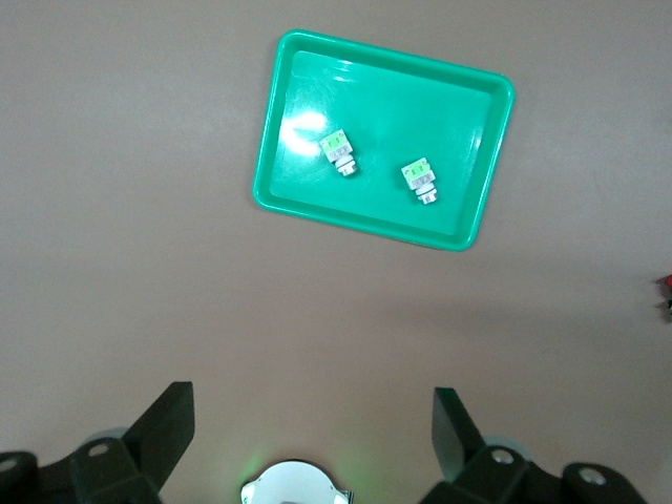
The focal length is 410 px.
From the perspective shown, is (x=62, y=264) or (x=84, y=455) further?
(x=62, y=264)

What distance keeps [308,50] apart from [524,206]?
39.4 centimetres

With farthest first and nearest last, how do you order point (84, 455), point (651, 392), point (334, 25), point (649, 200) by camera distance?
point (651, 392) > point (649, 200) > point (334, 25) > point (84, 455)

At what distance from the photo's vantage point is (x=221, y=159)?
614 millimetres

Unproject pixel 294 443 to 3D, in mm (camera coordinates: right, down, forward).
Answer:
(-78, 326, 706)

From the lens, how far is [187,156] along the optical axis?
614mm

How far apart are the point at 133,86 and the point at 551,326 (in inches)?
29.28

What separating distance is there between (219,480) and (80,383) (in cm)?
29.6

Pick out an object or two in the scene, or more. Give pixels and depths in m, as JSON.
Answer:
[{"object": "green tray", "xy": [463, 117], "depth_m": 0.591}]

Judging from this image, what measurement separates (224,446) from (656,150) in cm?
84.0

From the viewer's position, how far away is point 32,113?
60.6 centimetres

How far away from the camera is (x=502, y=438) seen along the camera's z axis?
693 millimetres

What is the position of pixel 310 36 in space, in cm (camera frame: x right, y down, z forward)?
(-4.0, -30.2, 55.4)

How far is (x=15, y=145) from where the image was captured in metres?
0.616

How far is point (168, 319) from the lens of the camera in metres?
0.666

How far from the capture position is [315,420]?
2.281ft

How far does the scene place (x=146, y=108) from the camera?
1.972 feet

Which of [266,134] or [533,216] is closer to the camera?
[266,134]
